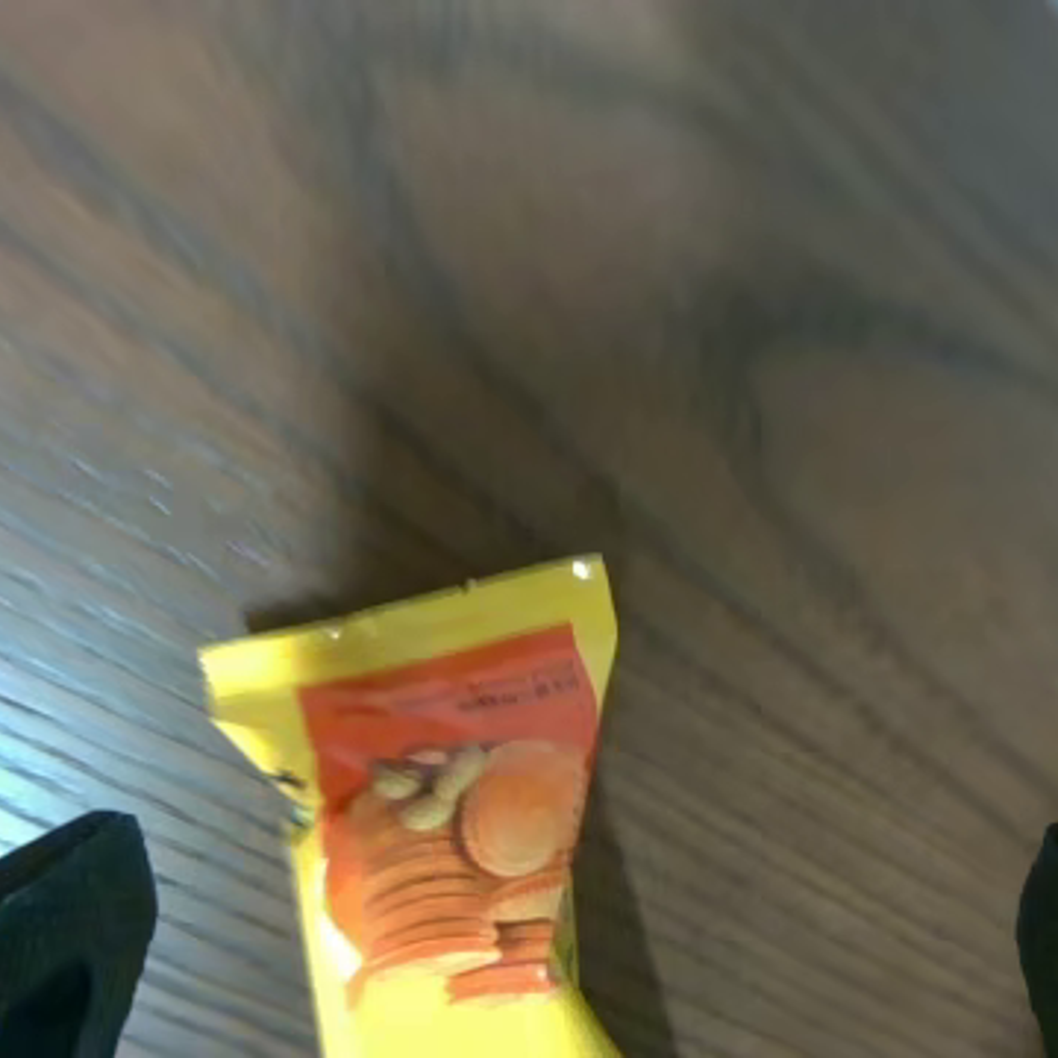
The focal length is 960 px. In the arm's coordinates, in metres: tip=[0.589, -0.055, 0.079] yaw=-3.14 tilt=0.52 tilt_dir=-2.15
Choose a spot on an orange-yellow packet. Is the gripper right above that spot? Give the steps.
Orange-yellow packet: at (412, 706)
Going straight down, the gripper lands at: (465, 735)
Error right in the image: about -0.007 m
Error up in the image: about 0.004 m
Image right, in the arm's axes = (cos(yaw), sin(yaw)) = (cos(-3.14), sin(-3.14)) = (-1.000, -0.002)
Image up, in the arm's axes = (-sin(yaw), cos(yaw)) = (0.002, -1.000)
Move = error right * image right + error up * image up = -0.007 * (-1.000, -0.002) + 0.004 * (0.002, -1.000) = (0.007, -0.004) m
Target = tip + move = (0.589, -0.055) + (0.007, -0.004) = (0.596, -0.059) m
Distance to move = sqrt(0.007^2 + (-0.004)^2) = 0.008 m
Lined up (within 0.02 m)? 0.008 < 0.02, so yes
